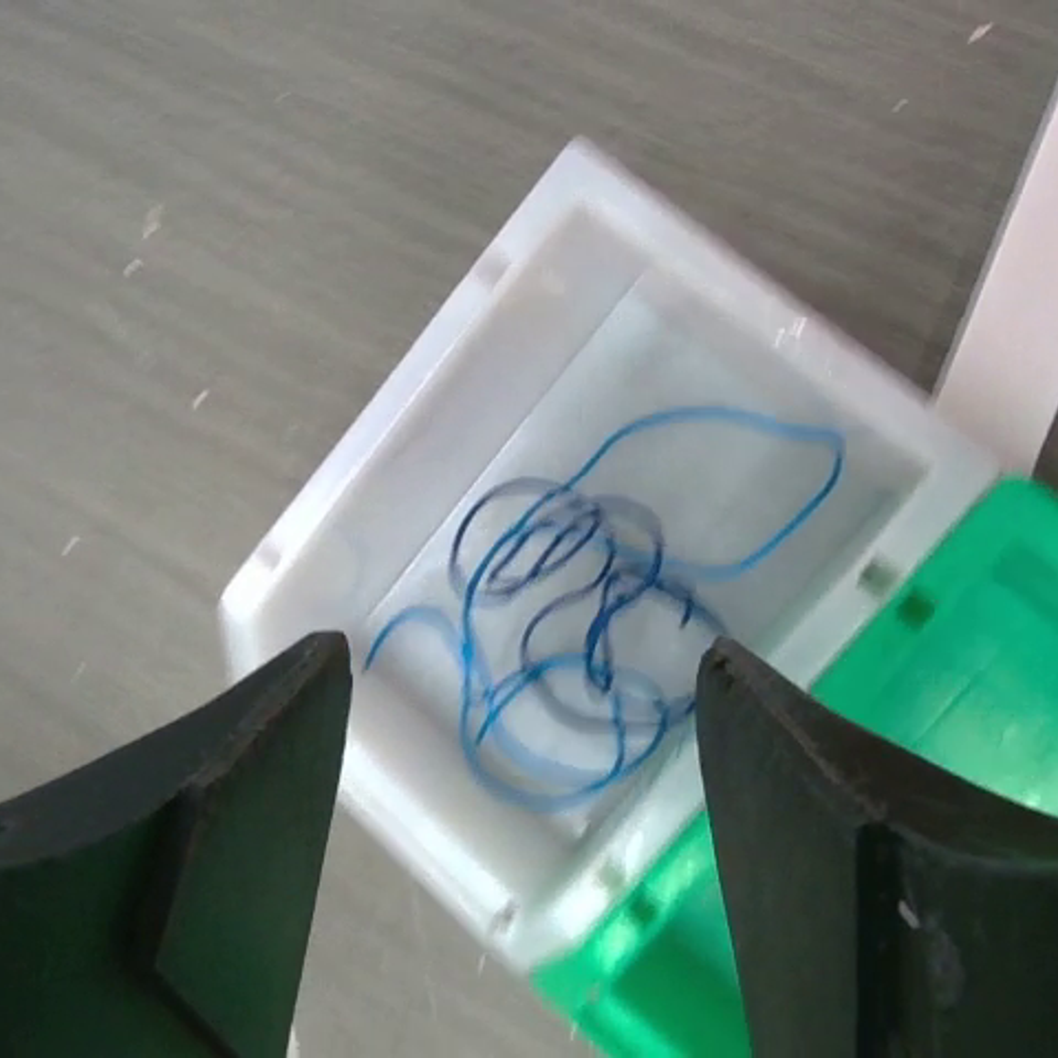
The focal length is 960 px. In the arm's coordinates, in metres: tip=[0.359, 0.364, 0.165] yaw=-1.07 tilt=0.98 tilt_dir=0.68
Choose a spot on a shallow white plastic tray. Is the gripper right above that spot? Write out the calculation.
Shallow white plastic tray: pixel (607, 325)
Where the gripper would land: (640, 638)
Offset right in the image ~ -0.009 m
Offset up in the image ~ 0.095 m
Image right, in the arm's axes = (cos(yaw), sin(yaw)) = (cos(-1.07), sin(-1.07)) = (0.480, -0.877)
Image up, in the arm's axes = (-sin(yaw), cos(yaw)) = (0.877, 0.480)
Move = offset right * image right + offset up * image up = -0.009 * (0.480, -0.877) + 0.095 * (0.877, 0.480) = (0.079, 0.053) m
Target = tip + move = (0.359, 0.364) + (0.079, 0.053) = (0.438, 0.417) m
Distance to move = sqrt(0.079**2 + 0.053**2) = 0.095 m
Lined up (within 0.02 m)? 0.095 >= 0.02, so no
